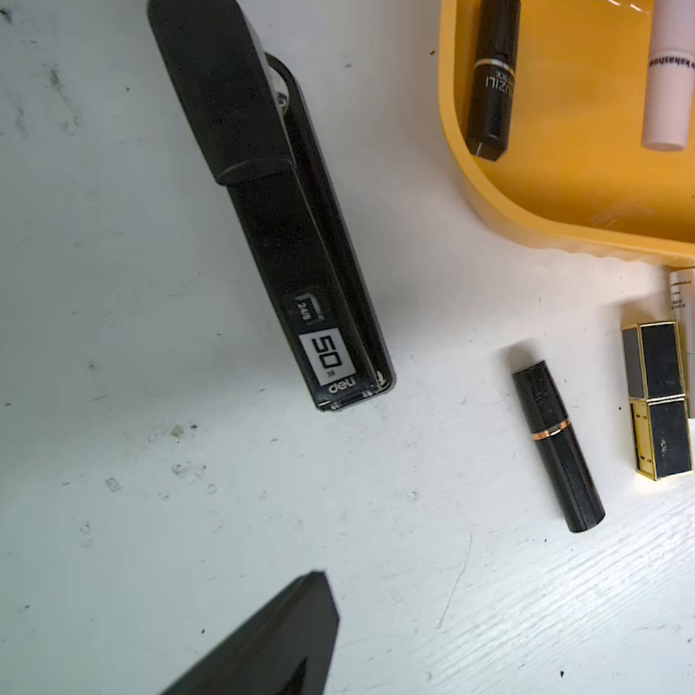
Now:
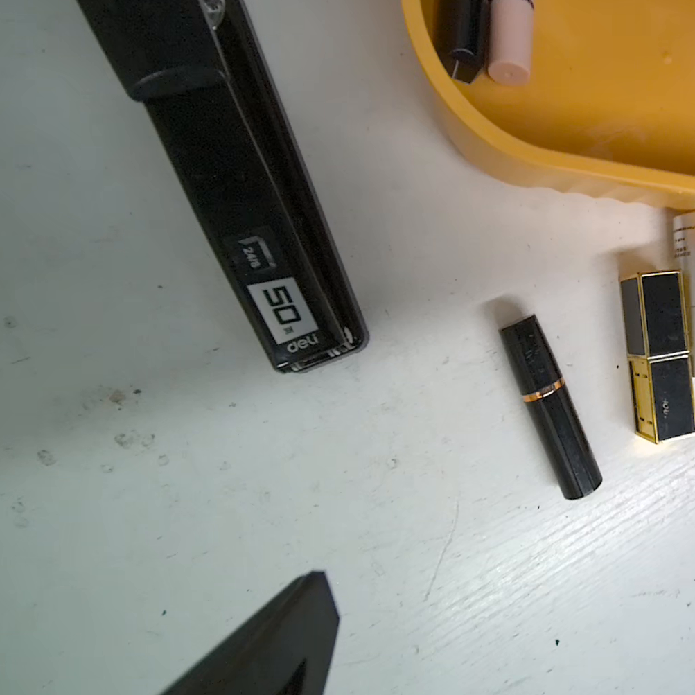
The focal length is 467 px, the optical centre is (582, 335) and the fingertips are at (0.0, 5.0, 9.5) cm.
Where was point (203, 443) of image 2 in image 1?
[247, 474]
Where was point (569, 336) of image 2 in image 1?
[576, 380]
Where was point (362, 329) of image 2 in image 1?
[391, 372]
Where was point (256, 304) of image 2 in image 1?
[305, 351]
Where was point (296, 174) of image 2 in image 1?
[341, 239]
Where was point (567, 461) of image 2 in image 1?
[572, 496]
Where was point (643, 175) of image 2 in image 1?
[640, 242]
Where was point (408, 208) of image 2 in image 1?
[434, 267]
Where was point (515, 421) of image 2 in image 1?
[525, 457]
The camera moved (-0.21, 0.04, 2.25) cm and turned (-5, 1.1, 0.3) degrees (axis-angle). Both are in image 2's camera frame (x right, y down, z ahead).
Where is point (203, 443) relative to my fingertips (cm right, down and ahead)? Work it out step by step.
In image 1: (247, 474)
Lens distortion: small
Corrected for the turn = (247, 474) rotated by (5, -1.1, -0.3) degrees = (241, 434)
Disparity in x = 241 − 203 = 38 px
Pixels from centre = 241 − 582 = -341 px
Depth = (focal length × move right − pixels from centre × move ahead) / disparity = (467 × (-0.21) − (-341) × 2.25) / 38 = (-98.07 − (-767.25)) / 38 = 669.18 / 38 = 17.6 cm
Right of the camera ≈ -14.3 cm
Down from the camera ≈ 3.8 cm
Offset = (right, down, depth) − fingertips = (-14.3, 3.8, 17.6) − (0.0, 5.0, 9.5) = (-14.3, -1.2, 8.1) cm
Between the fingers? no
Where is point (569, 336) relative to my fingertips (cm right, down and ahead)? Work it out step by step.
In image 1: (576, 380)
Lens distortion: small
Corrected for the turn = (576, 380) rotated by (5, -1.1, -0.3) degrees = (567, 339)
Disparity in y = 339 − 336 = 3 px, too small to triangulate
Estimated depth ≈ 22.4 cm
Right of the camera = (x − centre x) × depth / focal length = (569 − 582) × 22.4 / 467 = -0.6 cm
Down from the camera = (y − centre y) × depth / focal length = (336 − 335) × 22.4 / 467 = 0.0 cm
Offset = (right, down, depth) − fingertips = (-0.6, 0.0, 22.4) − (0.0, 5.0, 9.5) = (-0.6, -5.0, 12.9) cm
Between the fingers? no
